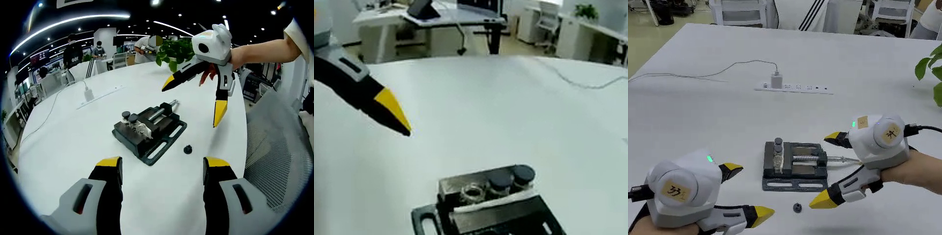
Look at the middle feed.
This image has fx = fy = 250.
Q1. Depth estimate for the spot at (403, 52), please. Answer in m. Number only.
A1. 3.351

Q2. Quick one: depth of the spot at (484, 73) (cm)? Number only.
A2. 57.6

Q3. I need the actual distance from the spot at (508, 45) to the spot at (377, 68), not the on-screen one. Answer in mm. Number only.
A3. 3804

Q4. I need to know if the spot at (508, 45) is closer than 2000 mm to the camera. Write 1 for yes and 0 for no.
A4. 0

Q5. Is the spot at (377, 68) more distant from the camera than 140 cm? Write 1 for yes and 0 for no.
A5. 0

